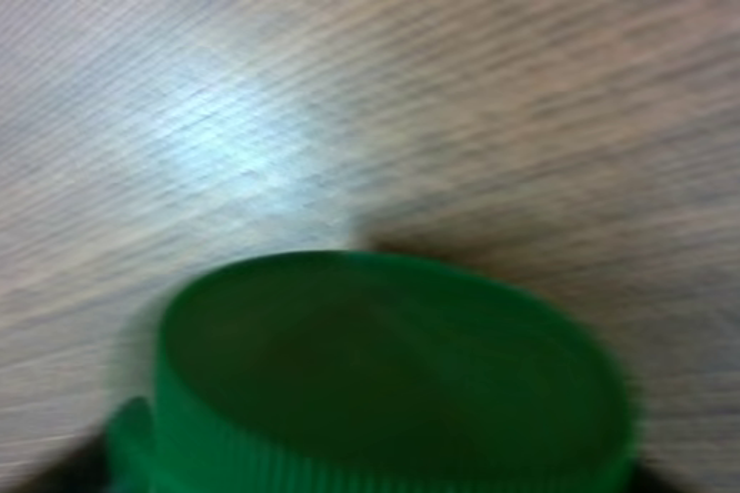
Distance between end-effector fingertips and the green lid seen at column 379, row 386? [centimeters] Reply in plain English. 3.4 centimeters, roughly.
